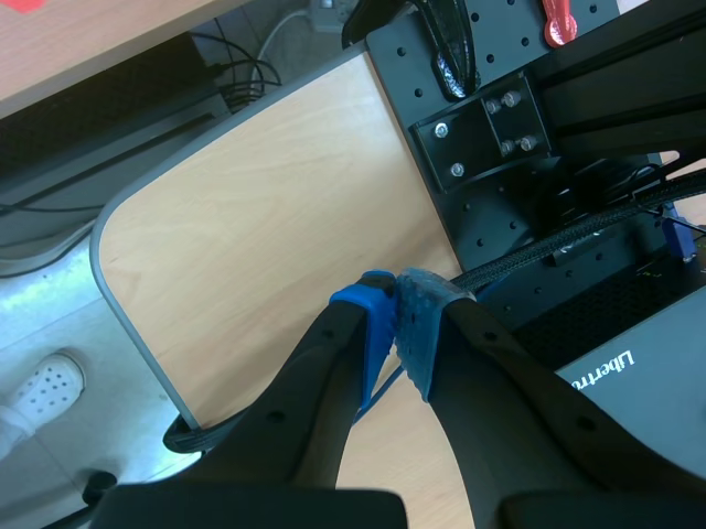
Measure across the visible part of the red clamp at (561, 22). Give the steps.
True size ≈ 2.2 cm
Opposite edges: (546, 23), (575, 22)
Size in the image = √((575 − 546)² + (23 − 22)²) = 29 px
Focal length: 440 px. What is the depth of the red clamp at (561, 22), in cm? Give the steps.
Distance = focal length × true size / size in the image = 440 × 2.2 / 29 = 33.4 cm
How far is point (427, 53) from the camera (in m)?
0.305
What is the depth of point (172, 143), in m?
0.523
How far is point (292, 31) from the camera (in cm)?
96.6
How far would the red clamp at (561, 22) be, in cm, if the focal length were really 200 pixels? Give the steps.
Distance = focal length × true size / size in the image = 200 × 2.2 / 29 = 15.2 cm
